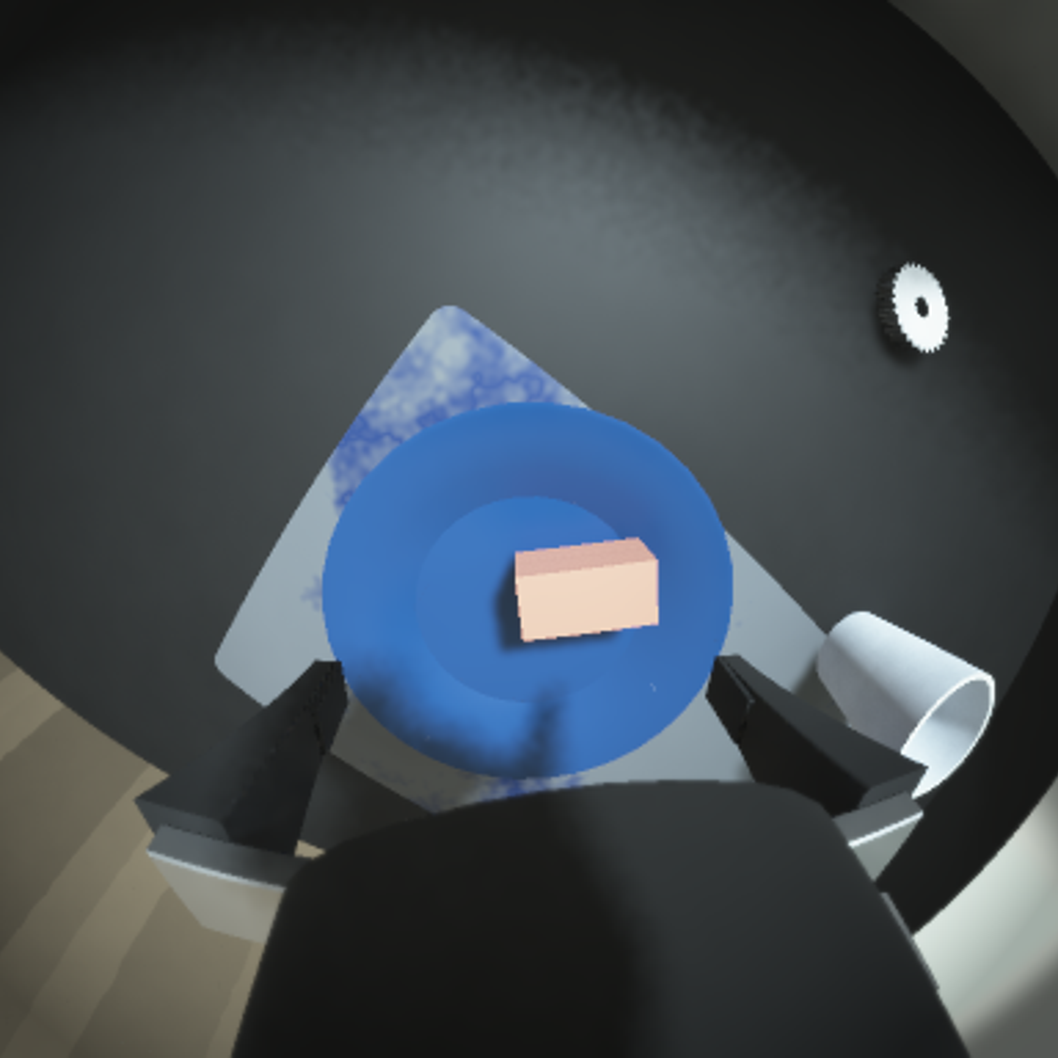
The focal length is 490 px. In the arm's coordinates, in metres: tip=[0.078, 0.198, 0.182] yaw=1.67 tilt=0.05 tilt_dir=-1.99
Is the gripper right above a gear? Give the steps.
Gear: pixel (902, 312)
Spot straight below the gripper: (523, 543)
Gap right in the picture ≈ 0.180 m
Gap up in the picture ≈ 0.118 m
Picture right, in the arm's axes = (cos(yaw), sin(yaw)) = (cos(1.67), sin(1.67)) = (-0.099, 0.995)
Picture up, in the arm's axes = (-sin(yaw), cos(yaw)) = (-0.995, -0.099)
Move = gap right × picture right + gap up × picture up = 0.180 × (-0.099, 0.995) + 0.118 × (-0.995, -0.099) = (-0.135, 0.167) m
New position = tip + move = (0.078, 0.198) + (-0.135, 0.167) = (-0.057, 0.365) m
Distance to move = √((-0.135)² + 0.167²) = 0.215 m
Lined up (within 0.02 m)? 0.215 ≥ 0.02, so no
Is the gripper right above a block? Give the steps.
Block: pixel (585, 588)
Spot straight below the gripper: (523, 543)
Gap right in the picture ≈ 0.022 m
Gap up in the picture ≈ -0.007 m
Picture right, in the arm's axes = (cos(yaw), sin(yaw)) = (cos(1.67), sin(1.67)) = (-0.099, 0.995)
Picture up, in the arm's axes = (-sin(yaw), cos(yaw)) = (-0.995, -0.099)
Move = gap right × picture right + gap up × picture up = 0.022 × (-0.099, 0.995) + (-0.007) × (-0.995, -0.099) = (0.005, 0.023) m
New position = tip + move = (0.078, 0.198) + (0.005, 0.023) = (0.083, 0.221) m
Distance to move = √(0.005² + 0.023²) = 0.024 m
Lined up (within 0.02 m)? 0.024 ≥ 0.02, so no
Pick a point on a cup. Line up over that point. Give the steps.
Cup: pixel (905, 692)
Spot straight below the gripper: (523, 543)
Gap right in the picture ≈ 0.163 m
Gap up in the picture ≈ -0.043 m
Picture right, in the arm's axes = (cos(yaw), sin(yaw)) = (cos(1.67), sin(1.67)) = (-0.099, 0.995)
Picture up, in the arm's axes = (-sin(yaw), cos(yaw)) = (-0.995, -0.099)
Move = gap right × picture right + gap up × picture up = 0.163 × (-0.099, 0.995) + (-0.043) × (-0.995, -0.099) = (0.027, 0.166) m
New position = tip + move = (0.078, 0.198) + (0.027, 0.166) = (0.105, 0.364) m
Distance to move = √(0.027² + 0.166²) = 0.168 m
Lined up to begin with (within 0.02 m)? 0.168 ≥ 0.02, so no
